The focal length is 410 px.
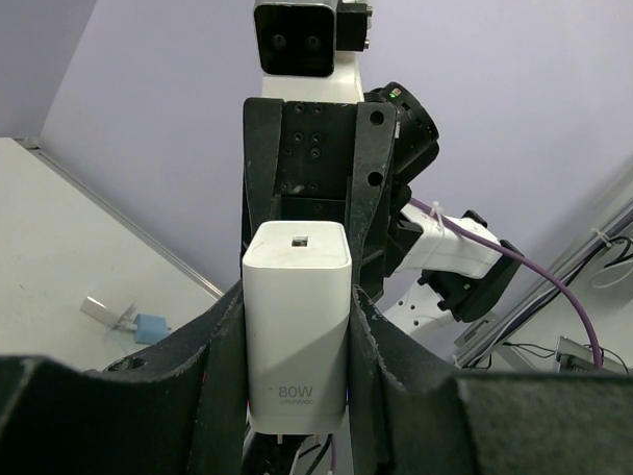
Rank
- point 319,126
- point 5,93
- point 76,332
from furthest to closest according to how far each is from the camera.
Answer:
point 5,93 → point 76,332 → point 319,126

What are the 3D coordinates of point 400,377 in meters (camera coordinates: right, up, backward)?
(0.014, -0.023, -0.066)

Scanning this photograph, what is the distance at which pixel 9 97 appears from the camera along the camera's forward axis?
0.76 metres

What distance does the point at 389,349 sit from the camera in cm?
8.6

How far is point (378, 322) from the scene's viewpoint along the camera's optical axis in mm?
103

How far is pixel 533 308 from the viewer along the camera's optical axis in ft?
2.47

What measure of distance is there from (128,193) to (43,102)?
0.804 feet

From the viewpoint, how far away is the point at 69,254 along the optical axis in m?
0.67

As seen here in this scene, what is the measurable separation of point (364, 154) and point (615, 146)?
73.2 centimetres

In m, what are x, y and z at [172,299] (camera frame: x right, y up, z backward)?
(-0.261, -0.112, -0.738)

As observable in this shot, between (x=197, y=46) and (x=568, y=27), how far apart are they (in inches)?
26.01

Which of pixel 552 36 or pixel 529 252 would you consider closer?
pixel 552 36

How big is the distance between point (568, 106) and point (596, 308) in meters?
0.36

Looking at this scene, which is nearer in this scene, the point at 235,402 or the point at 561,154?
the point at 235,402

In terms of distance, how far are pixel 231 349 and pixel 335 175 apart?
0.456 ft

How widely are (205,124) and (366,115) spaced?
0.68 metres

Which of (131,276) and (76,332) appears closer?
(76,332)

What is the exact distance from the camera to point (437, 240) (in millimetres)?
409

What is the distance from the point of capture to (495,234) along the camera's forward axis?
792mm

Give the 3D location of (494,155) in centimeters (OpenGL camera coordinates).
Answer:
(33.1, 15.2, -75.5)

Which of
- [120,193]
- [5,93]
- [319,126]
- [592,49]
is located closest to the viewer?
[319,126]

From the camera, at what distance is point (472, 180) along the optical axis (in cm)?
77.3

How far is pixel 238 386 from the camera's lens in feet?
0.35
